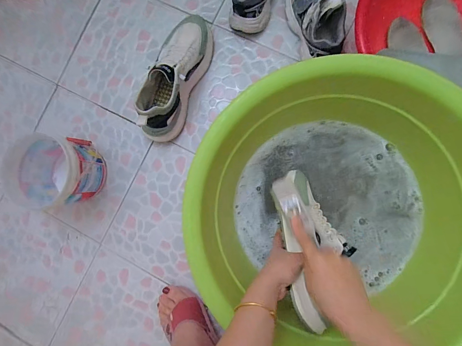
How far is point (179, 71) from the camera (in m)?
0.546
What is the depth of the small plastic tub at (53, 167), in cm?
58.7
